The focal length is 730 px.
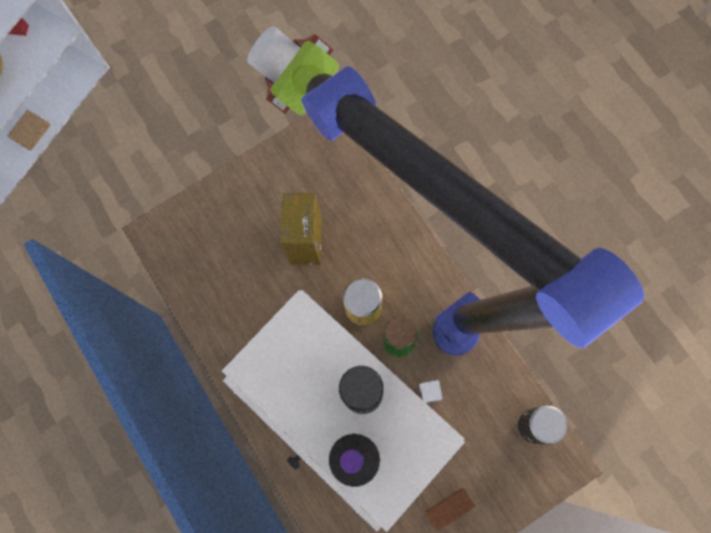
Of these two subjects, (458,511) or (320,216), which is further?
(320,216)

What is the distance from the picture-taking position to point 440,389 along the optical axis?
4.582 ft

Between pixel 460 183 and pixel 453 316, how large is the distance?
1.578ft

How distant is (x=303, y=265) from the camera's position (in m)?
1.501

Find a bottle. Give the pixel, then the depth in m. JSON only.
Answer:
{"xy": [354, 460], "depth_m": 0.958}

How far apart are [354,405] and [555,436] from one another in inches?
15.58

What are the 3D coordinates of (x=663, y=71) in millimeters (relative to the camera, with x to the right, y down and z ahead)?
(987, -625, 2345)

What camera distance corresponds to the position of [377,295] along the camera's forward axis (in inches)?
53.89

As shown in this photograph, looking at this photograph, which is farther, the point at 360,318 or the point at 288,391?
the point at 360,318

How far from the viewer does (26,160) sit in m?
2.331

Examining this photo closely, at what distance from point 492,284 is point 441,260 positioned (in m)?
0.743

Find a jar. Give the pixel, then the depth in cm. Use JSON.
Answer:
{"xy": [361, 389], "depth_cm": 113.8}

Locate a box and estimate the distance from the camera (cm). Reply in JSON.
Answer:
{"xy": [301, 228], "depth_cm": 134.6}

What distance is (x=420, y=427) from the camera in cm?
125.9

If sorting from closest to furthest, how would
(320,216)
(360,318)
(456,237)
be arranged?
1. (360,318)
2. (320,216)
3. (456,237)

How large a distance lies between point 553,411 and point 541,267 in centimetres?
63.4

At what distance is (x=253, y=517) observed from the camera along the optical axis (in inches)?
68.82

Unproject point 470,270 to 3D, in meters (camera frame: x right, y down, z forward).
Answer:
(0.347, 0.013, 2.208)

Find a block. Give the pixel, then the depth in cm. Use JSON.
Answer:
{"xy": [431, 391], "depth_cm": 139.6}

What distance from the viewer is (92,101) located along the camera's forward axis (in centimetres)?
238.3

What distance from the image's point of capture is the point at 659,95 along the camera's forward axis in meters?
2.326
